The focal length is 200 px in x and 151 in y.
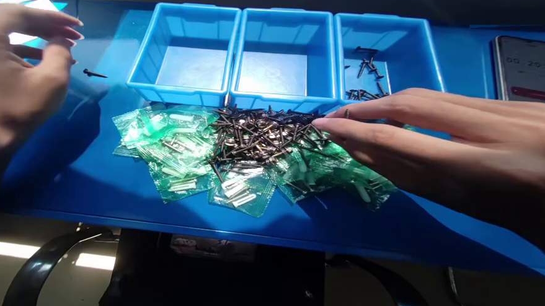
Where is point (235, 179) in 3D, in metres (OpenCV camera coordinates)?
(-0.038, 0.036, 0.200)

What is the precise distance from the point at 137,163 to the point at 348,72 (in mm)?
287

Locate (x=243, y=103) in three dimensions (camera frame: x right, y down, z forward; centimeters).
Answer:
(-3.2, -7.4, 21.5)

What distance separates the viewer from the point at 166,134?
0.178m

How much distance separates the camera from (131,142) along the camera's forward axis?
0.559 ft

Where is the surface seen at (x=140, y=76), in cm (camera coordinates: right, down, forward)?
(-12.8, -10.1, 15.7)

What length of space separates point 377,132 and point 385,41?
0.231 metres

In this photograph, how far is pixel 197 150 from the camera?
0.622ft

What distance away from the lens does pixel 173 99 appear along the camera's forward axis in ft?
0.628

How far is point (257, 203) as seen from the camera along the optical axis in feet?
0.672

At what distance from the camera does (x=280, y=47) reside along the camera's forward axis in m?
0.254

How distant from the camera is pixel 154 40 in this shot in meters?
0.165

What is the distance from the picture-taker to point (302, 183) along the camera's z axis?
217 millimetres

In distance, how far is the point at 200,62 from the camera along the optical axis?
21.1 cm
